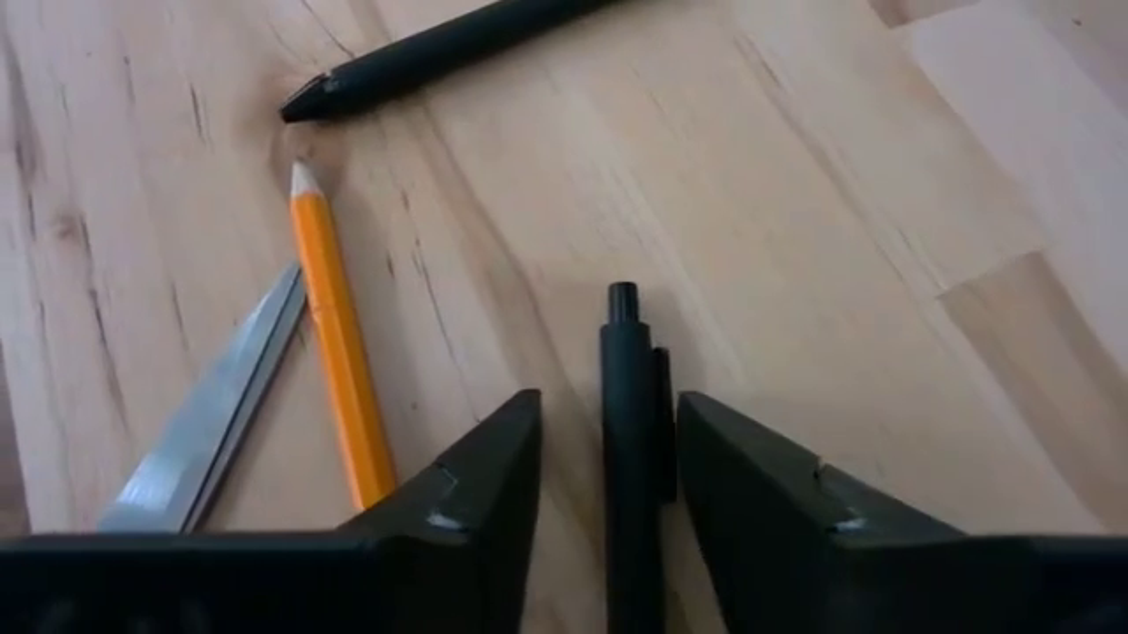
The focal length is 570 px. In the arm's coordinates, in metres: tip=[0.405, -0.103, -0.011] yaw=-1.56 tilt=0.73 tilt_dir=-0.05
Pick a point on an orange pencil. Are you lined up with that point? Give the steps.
Orange pencil: pixel (335, 344)
Going straight down, the gripper lands at: (620, 421)
Gap right in the picture ~ -0.054 m
Gap up in the picture ~ 0.013 m
Picture right, in the arm's axes = (cos(yaw), sin(yaw)) = (cos(-1.56), sin(-1.56)) = (0.011, -1.000)
Picture up, in the arm's axes = (-sin(yaw), cos(yaw)) = (1.000, 0.011)
Move = gap right * picture right + gap up * picture up = -0.054 * (0.011, -1.000) + 0.013 * (1.000, 0.011) = (0.012, 0.054) m
Goal = tip + move = (0.405, -0.103) + (0.012, 0.054) = (0.417, -0.049) m
Distance to move = sqrt(0.012**2 + 0.054**2) = 0.055 m
Lined up (within 0.02 m)? 0.055 >= 0.02, so no
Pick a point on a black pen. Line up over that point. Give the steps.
Black pen: pixel (628, 439)
Going straight down, the gripper lands at: (620, 421)
Gap right in the picture ~ 0.001 m
Gap up in the picture ~ -0.005 m
Picture right, in the arm's axes = (cos(yaw), sin(yaw)) = (cos(-1.56), sin(-1.56)) = (0.011, -1.000)
Picture up, in the arm's axes = (-sin(yaw), cos(yaw)) = (1.000, 0.011)
Move = gap right * picture right + gap up * picture up = 0.001 * (0.011, -1.000) + (-0.005) * (1.000, 0.011) = (-0.005, -0.001) m
Goal = tip + move = (0.405, -0.103) + (-0.005, -0.001) = (0.400, -0.104) m
Distance to move = sqrt((-0.005)**2 + (-0.001)**2) = 0.005 m
Lined up before the move (within 0.02 m)? 0.005 < 0.02, so yes
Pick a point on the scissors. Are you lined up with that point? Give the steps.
Scissors: pixel (201, 432)
Going straight down, the gripper lands at: (620, 421)
Gap right in the picture ~ -0.076 m
Gap up in the picture ~ -0.004 m
Picture right, in the arm's axes = (cos(yaw), sin(yaw)) = (cos(-1.56), sin(-1.56)) = (0.011, -1.000)
Picture up, in the arm's axes = (-sin(yaw), cos(yaw)) = (1.000, 0.011)
Move = gap right * picture right + gap up * picture up = -0.076 * (0.011, -1.000) + (-0.004) * (1.000, 0.011) = (-0.005, 0.076) m
Goal = tip + move = (0.405, -0.103) + (-0.005, 0.076) = (0.400, -0.027) m
Distance to move = sqrt((-0.005)**2 + 0.076**2) = 0.076 m
Lined up (within 0.02 m)? 0.076 >= 0.02, so no
